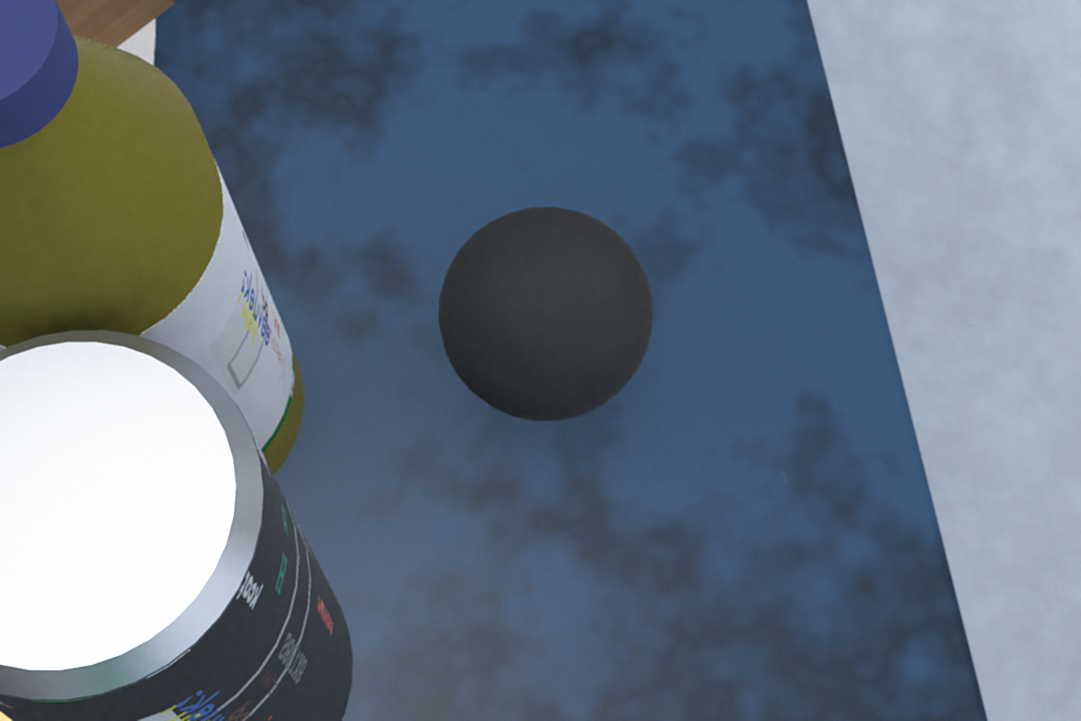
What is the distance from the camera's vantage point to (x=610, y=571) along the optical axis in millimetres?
459

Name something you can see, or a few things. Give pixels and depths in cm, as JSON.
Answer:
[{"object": "ball", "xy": [545, 313], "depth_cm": 43.4}]

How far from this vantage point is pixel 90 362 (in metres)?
0.352

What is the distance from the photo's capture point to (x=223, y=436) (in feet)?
1.132

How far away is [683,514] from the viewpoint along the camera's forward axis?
1.522 feet

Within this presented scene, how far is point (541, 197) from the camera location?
1.630ft

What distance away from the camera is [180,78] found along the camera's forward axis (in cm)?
51.5

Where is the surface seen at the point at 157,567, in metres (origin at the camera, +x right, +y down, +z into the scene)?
(-0.063, 0.034, 0.337)

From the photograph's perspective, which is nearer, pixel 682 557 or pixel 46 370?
pixel 46 370

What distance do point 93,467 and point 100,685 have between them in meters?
0.037

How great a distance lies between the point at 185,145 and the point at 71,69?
37mm

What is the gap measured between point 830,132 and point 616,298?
3.60 inches

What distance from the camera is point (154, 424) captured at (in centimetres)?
34.7

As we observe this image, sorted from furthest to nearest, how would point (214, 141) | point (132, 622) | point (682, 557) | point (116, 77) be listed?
point (214, 141) > point (682, 557) > point (116, 77) > point (132, 622)

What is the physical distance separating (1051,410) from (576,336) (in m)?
0.824

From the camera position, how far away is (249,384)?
42.9 cm

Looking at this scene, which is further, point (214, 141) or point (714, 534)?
point (214, 141)

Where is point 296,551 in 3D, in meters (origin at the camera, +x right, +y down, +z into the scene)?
(-0.045, 0.035, 0.378)
